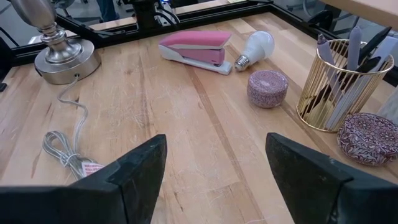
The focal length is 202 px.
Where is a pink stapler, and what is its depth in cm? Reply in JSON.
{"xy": [196, 48], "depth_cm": 38.9}
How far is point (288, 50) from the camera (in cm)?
44.4
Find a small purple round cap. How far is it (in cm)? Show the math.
Pixel: (268, 88)
Endpoints: (247, 86), (286, 91)
Apparent size = √((286 - 247)² + (91 - 86)²) = 39 px
Actual size ≈ 5.8 cm
Distance from the camera = focal length × actual size / apparent size = 202 × 5.8 / 39 = 30.0 cm
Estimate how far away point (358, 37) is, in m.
0.220
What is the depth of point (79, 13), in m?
2.371
